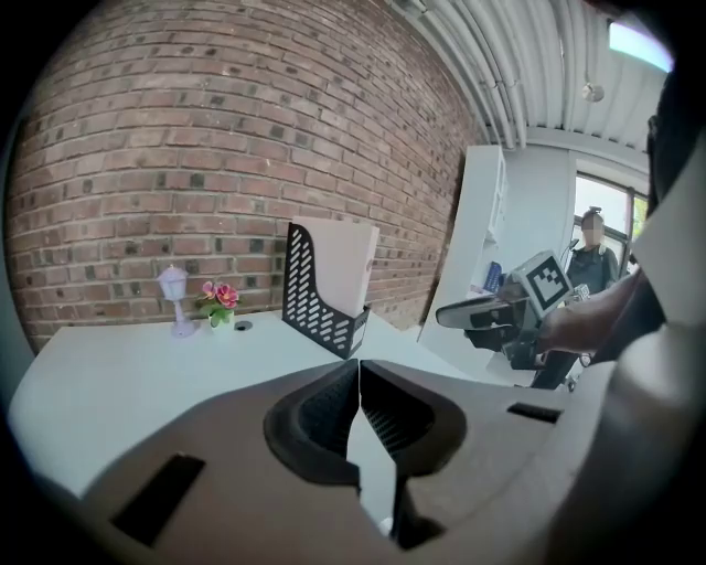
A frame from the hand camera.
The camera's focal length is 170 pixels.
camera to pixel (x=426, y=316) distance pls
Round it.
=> About 148cm
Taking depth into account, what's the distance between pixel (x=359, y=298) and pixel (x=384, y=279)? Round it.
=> About 55cm
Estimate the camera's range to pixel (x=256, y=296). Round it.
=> About 51cm
